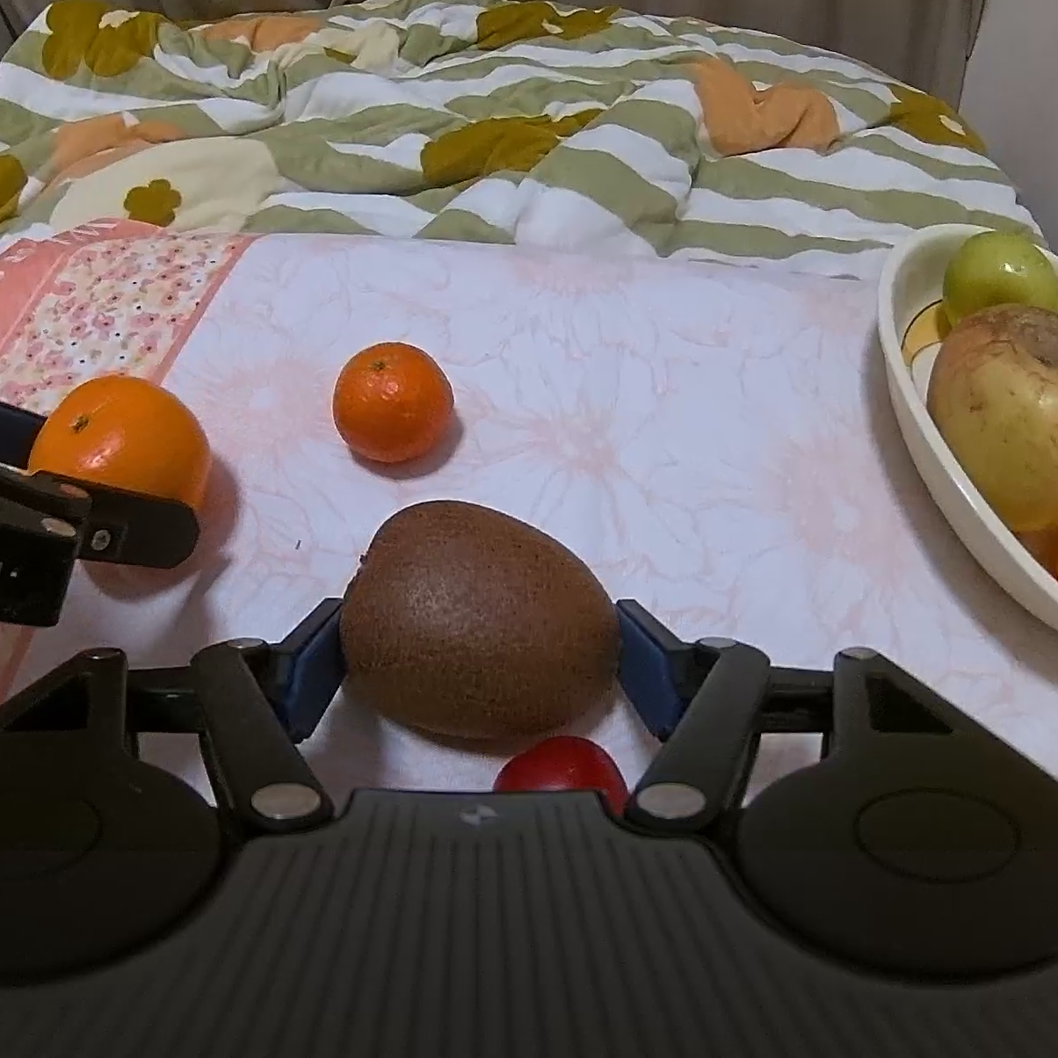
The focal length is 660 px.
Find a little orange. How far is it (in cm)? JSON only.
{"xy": [393, 402], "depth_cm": 18.5}
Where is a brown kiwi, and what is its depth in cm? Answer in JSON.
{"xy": [478, 619], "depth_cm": 12.2}
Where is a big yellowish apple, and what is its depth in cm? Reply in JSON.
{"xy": [1025, 417], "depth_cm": 12.9}
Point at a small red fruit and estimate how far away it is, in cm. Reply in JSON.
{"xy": [560, 766], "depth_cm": 12.3}
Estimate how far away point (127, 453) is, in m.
0.158
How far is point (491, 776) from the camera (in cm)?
14.5
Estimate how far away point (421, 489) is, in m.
0.196
